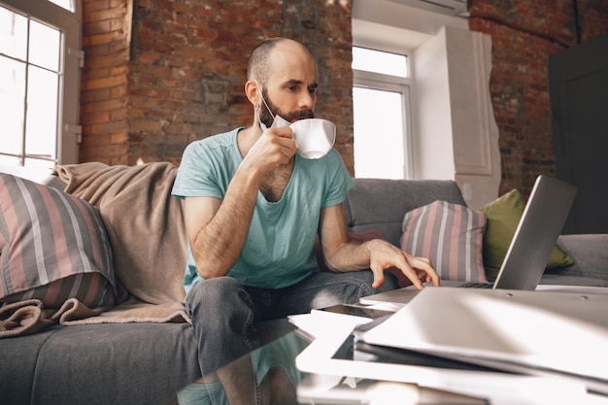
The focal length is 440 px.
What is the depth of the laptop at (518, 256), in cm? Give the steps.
Endpoints: (380, 310), (565, 182)
True size ≈ 39.3 cm
Apparent size = √((565 − 380)² + (310 − 182)²) = 225 px
Distance from the camera = focal length × true size / apparent size = 440 × 39.3 / 225 = 76.9 cm
